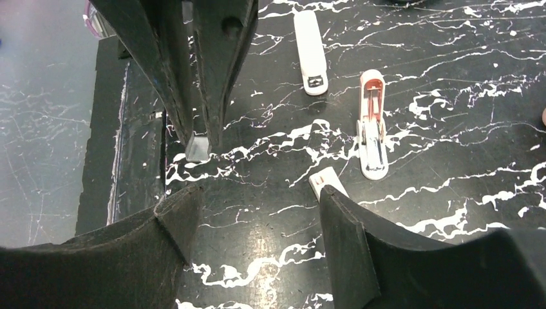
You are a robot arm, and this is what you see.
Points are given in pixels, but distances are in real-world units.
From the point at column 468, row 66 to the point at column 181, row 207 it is 360 mm.
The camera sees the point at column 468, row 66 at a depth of 322 mm.
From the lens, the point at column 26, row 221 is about 383 mm away.
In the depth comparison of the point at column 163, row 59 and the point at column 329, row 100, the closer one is the point at column 163, row 59.
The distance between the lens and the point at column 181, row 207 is 116 mm.
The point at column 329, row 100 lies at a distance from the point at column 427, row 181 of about 144 mm.
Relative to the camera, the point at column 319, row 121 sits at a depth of 339 mm.
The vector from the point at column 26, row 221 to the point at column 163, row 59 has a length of 421 mm.
